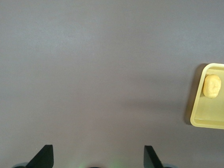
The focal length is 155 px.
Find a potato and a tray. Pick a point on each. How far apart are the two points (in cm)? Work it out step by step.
Potato: at (212, 85), depth ≈ 59.2 cm
Tray: at (197, 115), depth ≈ 63.9 cm
Gap across the image ≈ 12.4 cm
Depth gap = 63.9 − 59.2 = 4.7 cm
Total distance = √(gap across the image² + depth gap²) = √(12.4² + 4.7²) = 13.3 cm
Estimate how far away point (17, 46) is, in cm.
60.4
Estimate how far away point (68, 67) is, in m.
0.62
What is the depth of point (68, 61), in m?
0.61
